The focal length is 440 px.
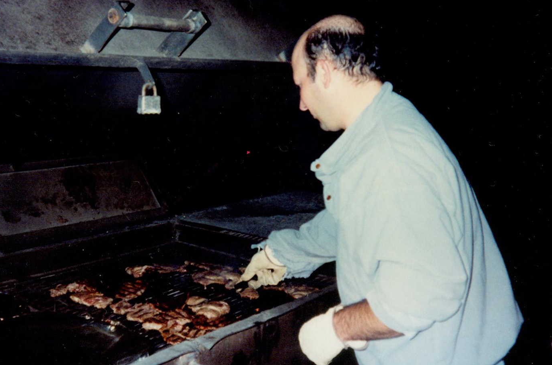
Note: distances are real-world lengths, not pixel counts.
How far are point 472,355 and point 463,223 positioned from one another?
56cm

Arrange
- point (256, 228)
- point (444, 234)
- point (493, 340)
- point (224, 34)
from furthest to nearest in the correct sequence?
point (256, 228) > point (224, 34) > point (493, 340) > point (444, 234)

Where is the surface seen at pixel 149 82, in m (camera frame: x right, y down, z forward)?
(-0.59, -0.46, 2.03)

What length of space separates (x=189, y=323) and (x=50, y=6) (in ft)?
6.00

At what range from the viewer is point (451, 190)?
155cm

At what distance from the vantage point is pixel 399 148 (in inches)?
59.9

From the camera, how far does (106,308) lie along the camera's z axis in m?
2.79

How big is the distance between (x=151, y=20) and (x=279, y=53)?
3.10ft

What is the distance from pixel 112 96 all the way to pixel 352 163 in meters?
1.98

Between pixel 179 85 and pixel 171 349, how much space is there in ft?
6.08

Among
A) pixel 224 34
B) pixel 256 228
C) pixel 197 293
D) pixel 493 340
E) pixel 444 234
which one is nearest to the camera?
pixel 444 234

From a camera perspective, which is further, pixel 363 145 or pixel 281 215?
pixel 281 215

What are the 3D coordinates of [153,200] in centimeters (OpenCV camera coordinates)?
(-110, 16, 396)

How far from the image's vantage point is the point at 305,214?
14.2ft

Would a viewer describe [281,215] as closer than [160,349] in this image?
No

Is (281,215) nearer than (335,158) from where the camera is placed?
No

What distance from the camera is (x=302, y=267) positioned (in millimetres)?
2667

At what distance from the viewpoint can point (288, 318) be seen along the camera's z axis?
2414 millimetres

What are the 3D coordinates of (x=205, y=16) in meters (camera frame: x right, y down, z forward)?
(-0.34, -0.80, 2.10)

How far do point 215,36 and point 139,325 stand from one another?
1728mm

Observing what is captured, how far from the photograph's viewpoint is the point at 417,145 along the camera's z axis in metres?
1.54

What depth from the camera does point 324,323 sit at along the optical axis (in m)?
1.84

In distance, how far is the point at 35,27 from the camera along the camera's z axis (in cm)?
174
